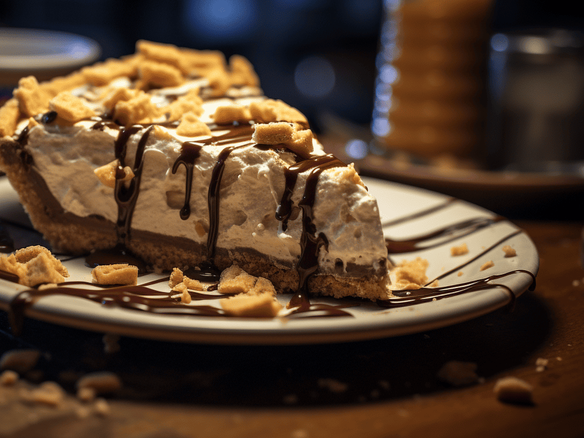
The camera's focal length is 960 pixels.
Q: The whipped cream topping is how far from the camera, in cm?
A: 32.2
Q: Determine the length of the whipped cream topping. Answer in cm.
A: 12.7
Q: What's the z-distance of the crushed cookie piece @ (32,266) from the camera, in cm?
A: 28.9
